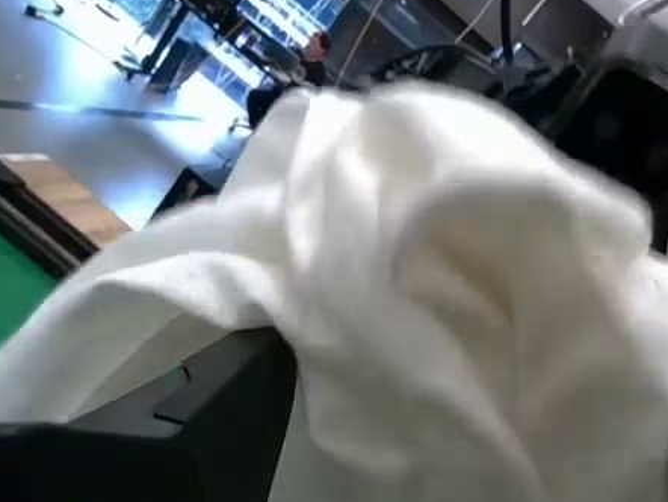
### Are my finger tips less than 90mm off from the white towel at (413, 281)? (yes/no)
yes

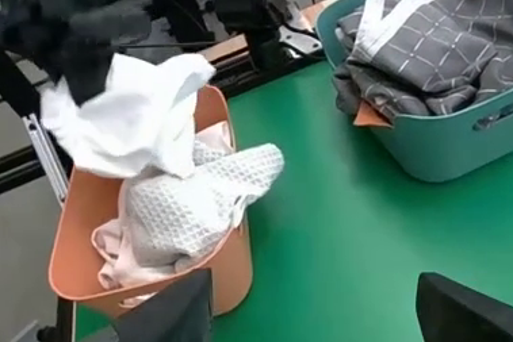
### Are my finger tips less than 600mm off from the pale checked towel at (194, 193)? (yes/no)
yes

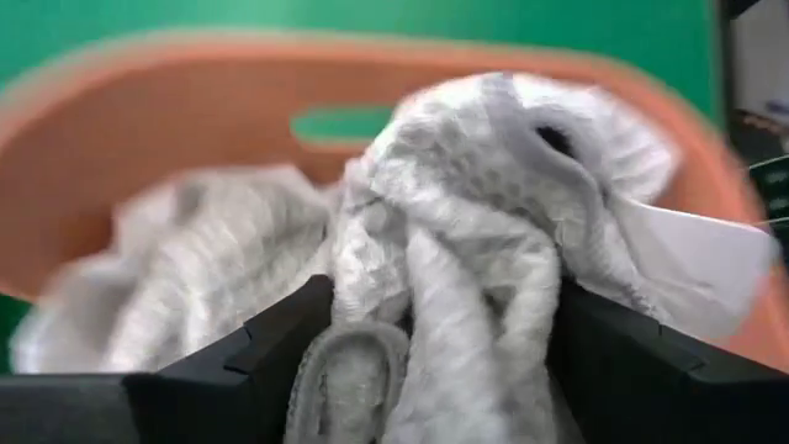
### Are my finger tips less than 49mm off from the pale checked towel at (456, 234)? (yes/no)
yes

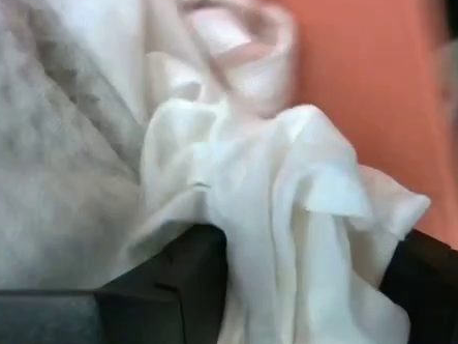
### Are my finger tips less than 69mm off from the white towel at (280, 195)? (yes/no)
yes

